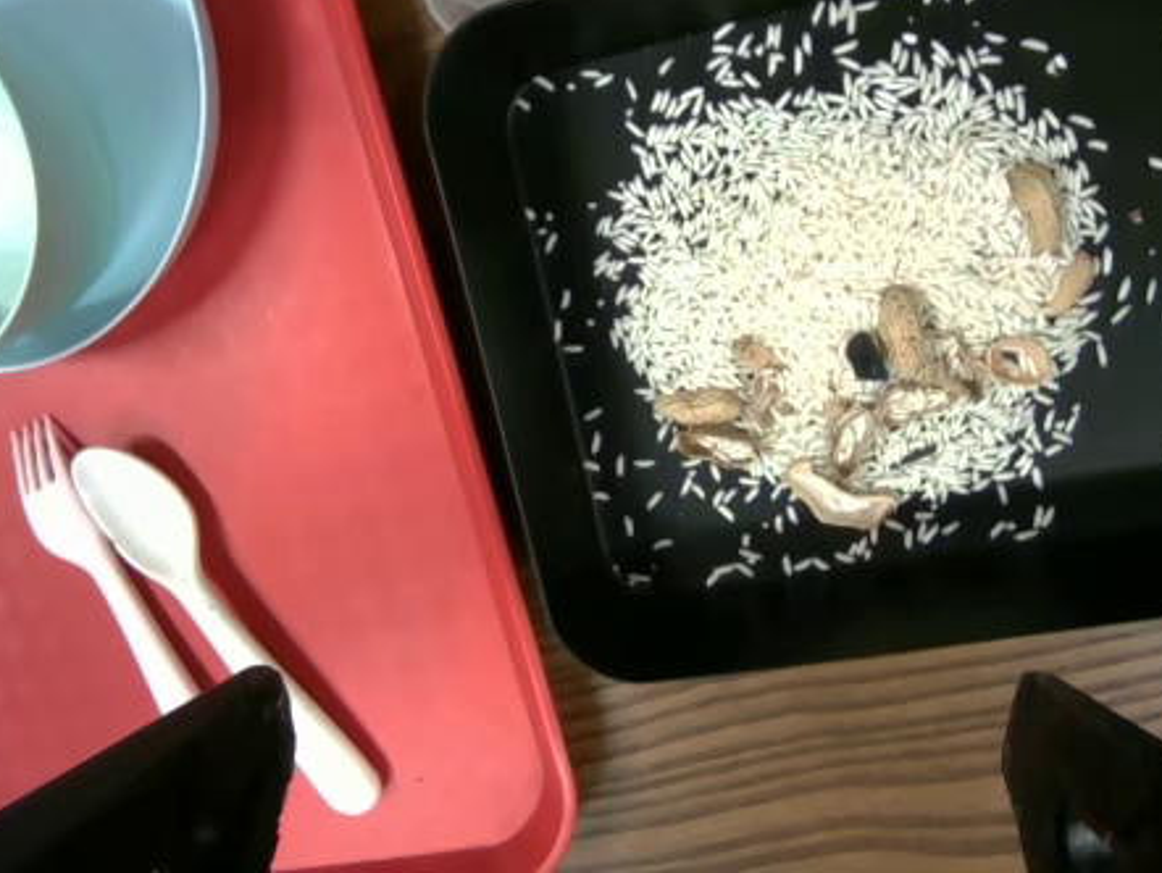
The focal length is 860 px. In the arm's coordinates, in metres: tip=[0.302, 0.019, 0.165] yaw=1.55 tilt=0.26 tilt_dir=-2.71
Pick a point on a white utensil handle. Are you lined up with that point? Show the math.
White utensil handle: pixel (329, 758)
Going straight down, the gripper lands at: (713, 408)
Gap right in the image: about -0.133 m
Gap up in the image: about -0.131 m
Image right, in the arm's axes = (cos(yaw), sin(yaw)) = (cos(1.55), sin(1.55)) = (0.021, 1.000)
Image up, in the arm's axes = (-sin(yaw), cos(yaw)) = (-1.000, 0.021)
Move = gap right * image right + gap up * image up = -0.133 * (0.021, 1.000) + (-0.131) * (-1.000, 0.021) = (0.128, -0.136) m
Target = tip + move = (0.302, 0.019) + (0.128, -0.136) = (0.430, -0.117) m
Distance to move = sqrt(0.128^2 + (-0.136)^2) = 0.187 m
Lined up (within 0.02 m)? 0.187 >= 0.02, so no
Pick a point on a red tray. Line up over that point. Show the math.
Red tray: pixel (272, 377)
Going straight down, the gripper lands at: (713, 408)
Gap right in the image: about -0.147 m
Gap up in the image: about 0.005 m
Image right, in the arm's axes = (cos(yaw), sin(yaw)) = (cos(1.55), sin(1.55)) = (0.021, 1.000)
Image up, in the arm's axes = (-sin(yaw), cos(yaw)) = (-1.000, 0.021)
Move = gap right * image right + gap up * image up = -0.147 * (0.021, 1.000) + 0.005 * (-1.000, 0.021) = (-0.008, -0.147) m
Target = tip + move = (0.302, 0.019) + (-0.008, -0.147) = (0.294, -0.128) m
Distance to move = sqrt((-0.008)^2 + (-0.147)^2) = 0.147 m
Lined up before moving (within 0.02 m)? 0.147 >= 0.02, so no
